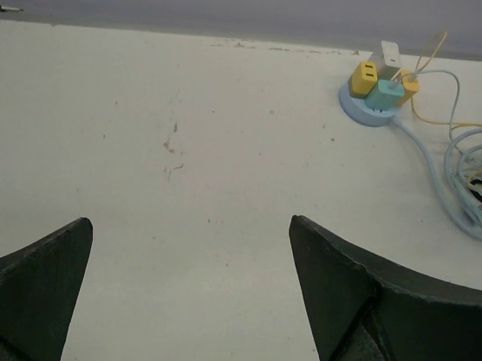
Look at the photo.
Prompt: Please work out how wide the separate yellow plug at (365,75) is. [cm] Roughly is fine.
Response: approx. 4 centimeters

Prompt: In this picture, how far from the camera is the separate yellow plug at (365,75), in cm? Roughly is fine.
Response: approx. 53 centimeters

Prompt: What's the physical length of the separate yellow plug at (365,75), in cm? Roughly is fine.
Response: approx. 6 centimeters

Prompt: Say the depth of the teal plug at (384,97). [cm] Roughly is fine.
Response: approx. 53 centimeters

